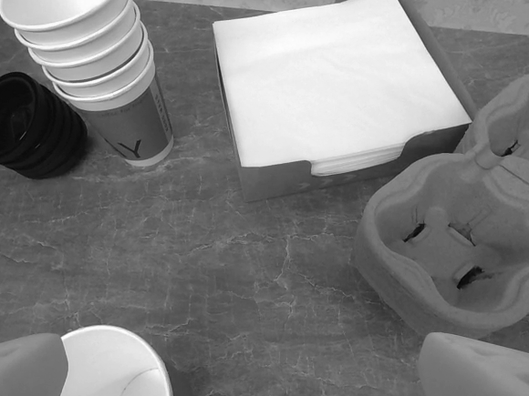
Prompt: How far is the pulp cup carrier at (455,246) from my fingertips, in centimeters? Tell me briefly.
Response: 22 cm from the fingertips.

